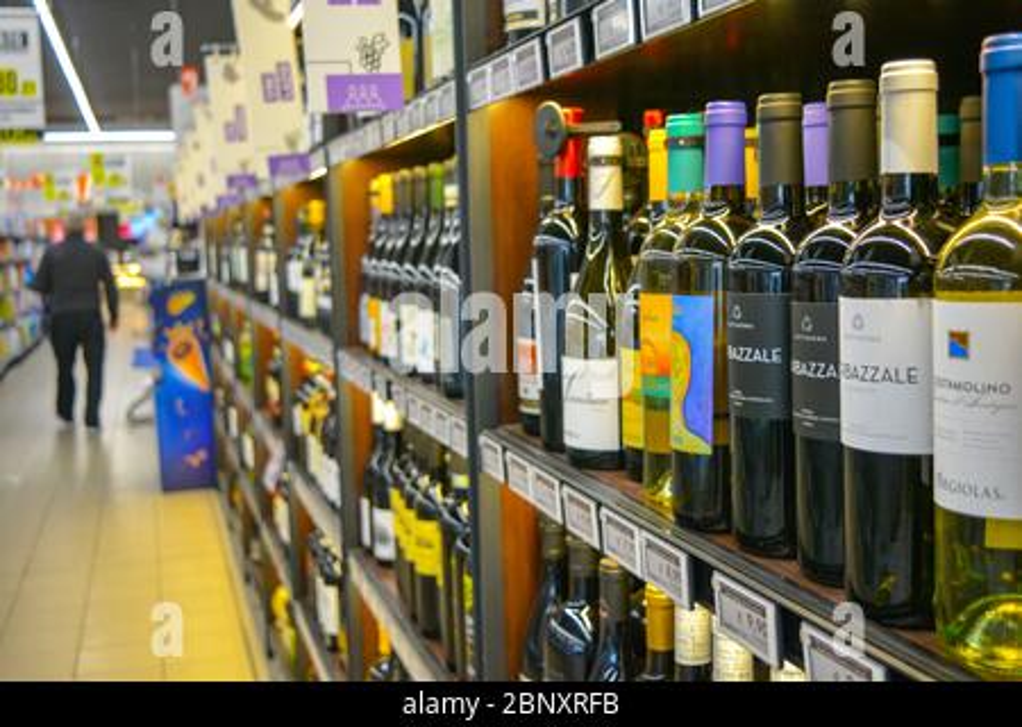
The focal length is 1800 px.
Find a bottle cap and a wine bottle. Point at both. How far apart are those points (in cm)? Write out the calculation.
Bottle cap: at (852, 130), depth: about 101.0 cm
Wine bottle: at (893, 362), depth: about 97.1 cm
Gap in the image plane: about 13.0 cm
Depth gap = 101.0 - 97.1 = 3.9 cm
Distance = sqrt(gap in the image plane^2 + depth gap^2) = sqrt(13.0^2 + 3.9^2) = 13.6 cm
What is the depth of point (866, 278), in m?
0.977
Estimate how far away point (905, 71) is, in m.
0.962
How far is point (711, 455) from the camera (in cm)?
113.8
